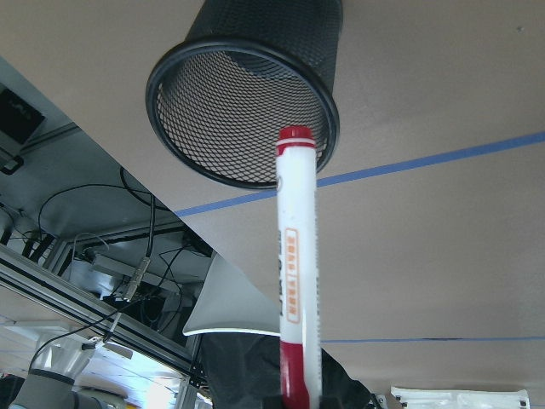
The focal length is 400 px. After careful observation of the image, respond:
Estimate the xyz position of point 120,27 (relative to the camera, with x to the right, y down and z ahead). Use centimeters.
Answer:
(-10.4, -12.2, 27.0)

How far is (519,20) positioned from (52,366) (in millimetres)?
1187

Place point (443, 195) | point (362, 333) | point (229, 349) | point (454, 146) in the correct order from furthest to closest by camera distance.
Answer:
point (229, 349), point (362, 333), point (443, 195), point (454, 146)

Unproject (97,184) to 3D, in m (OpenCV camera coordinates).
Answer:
(-0.764, -0.095, 1.726)

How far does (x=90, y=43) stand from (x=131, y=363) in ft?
3.808

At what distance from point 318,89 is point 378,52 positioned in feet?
0.375

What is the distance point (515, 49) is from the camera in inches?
9.27

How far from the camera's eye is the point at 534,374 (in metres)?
0.672

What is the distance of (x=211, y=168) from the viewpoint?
0.727 feet

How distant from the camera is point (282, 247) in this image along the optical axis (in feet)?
0.442

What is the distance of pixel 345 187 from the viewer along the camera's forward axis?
1.192ft

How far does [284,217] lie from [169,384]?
4.791ft

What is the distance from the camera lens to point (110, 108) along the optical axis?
33.3cm

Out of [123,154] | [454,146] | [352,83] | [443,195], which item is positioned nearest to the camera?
[352,83]

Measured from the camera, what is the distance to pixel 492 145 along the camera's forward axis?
11.68 inches

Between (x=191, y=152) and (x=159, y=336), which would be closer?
(x=191, y=152)

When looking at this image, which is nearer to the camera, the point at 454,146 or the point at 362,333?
the point at 454,146

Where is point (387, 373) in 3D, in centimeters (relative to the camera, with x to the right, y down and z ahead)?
(23.4, 34.0, 80.1)

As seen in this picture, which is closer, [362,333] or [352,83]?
[352,83]

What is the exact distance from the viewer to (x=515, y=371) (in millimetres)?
672

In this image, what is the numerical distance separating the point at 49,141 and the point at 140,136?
1.419 meters

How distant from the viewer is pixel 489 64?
246 mm

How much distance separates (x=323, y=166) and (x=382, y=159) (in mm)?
146
